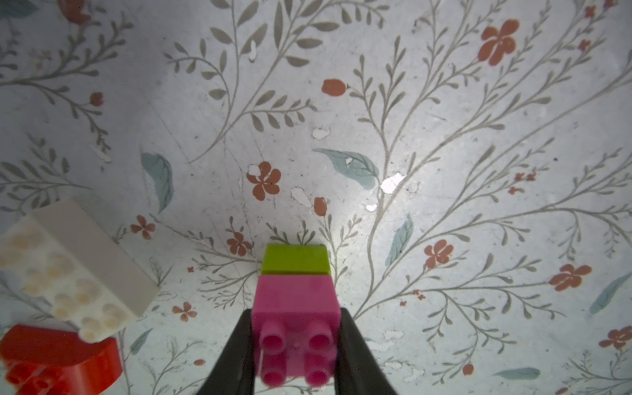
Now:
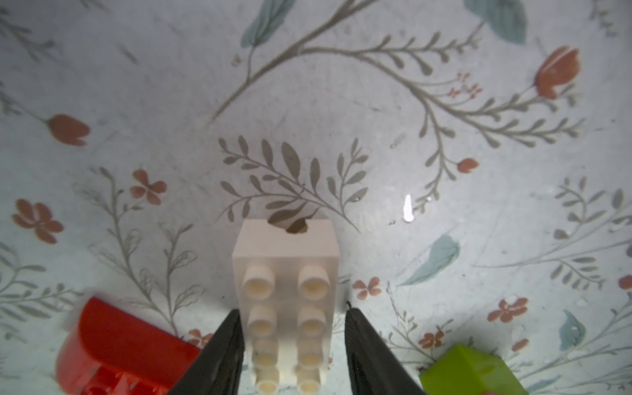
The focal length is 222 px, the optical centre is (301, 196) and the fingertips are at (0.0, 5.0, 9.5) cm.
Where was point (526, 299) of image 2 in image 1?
[265, 161]
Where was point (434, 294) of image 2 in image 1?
[191, 204]
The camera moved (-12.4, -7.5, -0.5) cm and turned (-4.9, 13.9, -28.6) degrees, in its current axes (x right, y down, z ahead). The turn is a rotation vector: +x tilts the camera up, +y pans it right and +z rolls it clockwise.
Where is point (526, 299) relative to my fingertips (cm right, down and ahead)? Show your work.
Match in image 1: (265, 161)
Lens distortion: small
Corrected for the turn = (265, 161) rotated by (4.9, -13.9, 28.6) degrees = (236, 111)
Shift in x = 236 - 526 = -290 px
Pixels from centre = 236 - 301 = -65 px
Depth = (focal length × move right - pixels from centre × move ahead) / shift = (222 × (-12.4) - (-65) × (-0.5)) / (-290) = (-2752.8 - 32.5) / (-290) = -2785.3 / (-290) = 9.6 cm
Right of the camera ≈ 9.8 cm
Down from the camera ≈ 4.2 cm
Offset = (right, down, depth) - fingertips = (9.8, 4.2, 9.6) - (0.0, 5.0, 9.5) = (9.8, -0.8, 0.1) cm
Between the fingers? no
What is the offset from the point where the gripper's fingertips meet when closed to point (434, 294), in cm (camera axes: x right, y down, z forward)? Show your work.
Match in image 1: (191, 204)
Lens distortion: small
Corrected for the turn = (191, 204) rotated by (4.9, -13.9, 28.6) degrees = (131, 107)
Shift in x = 131 - 434 = -303 px
Pixels from centre = 131 - 301 = -170 px
Depth = (focal length × move right - pixels from centre × move ahead) / shift = (222 × (-12.4) - (-170) × (-0.5)) / (-303) = (-2752.8 - 85) / (-303) = -2837.8 / (-303) = 9.4 cm
Right of the camera ≈ 5.6 cm
Down from the camera ≈ 3.9 cm
Offset = (right, down, depth) - fingertips = (5.6, 3.9, 9.4) - (0.0, 5.0, 9.5) = (5.6, -1.1, -0.1) cm
Between the fingers? no
